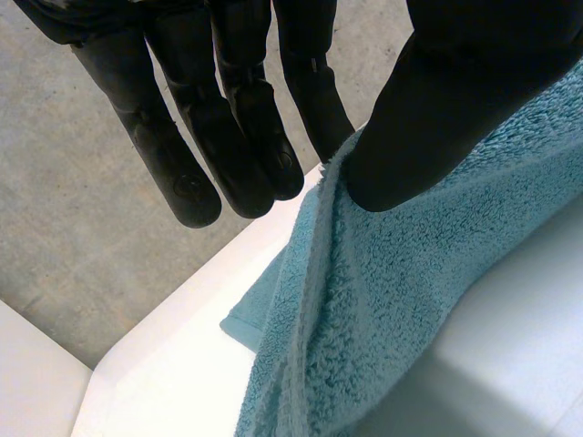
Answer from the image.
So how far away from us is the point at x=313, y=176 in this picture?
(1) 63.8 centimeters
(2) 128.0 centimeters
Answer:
1
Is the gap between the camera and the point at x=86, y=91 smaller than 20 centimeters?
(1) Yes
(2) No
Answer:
2
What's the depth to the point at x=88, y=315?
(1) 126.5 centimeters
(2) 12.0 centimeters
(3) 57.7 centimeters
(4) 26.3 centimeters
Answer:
3
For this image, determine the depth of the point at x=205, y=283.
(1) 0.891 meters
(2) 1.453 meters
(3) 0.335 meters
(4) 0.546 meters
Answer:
4
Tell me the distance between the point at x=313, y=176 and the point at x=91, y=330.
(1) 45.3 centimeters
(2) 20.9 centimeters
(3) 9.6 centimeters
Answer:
1
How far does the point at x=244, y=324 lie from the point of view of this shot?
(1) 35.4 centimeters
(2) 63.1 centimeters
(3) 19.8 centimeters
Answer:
1
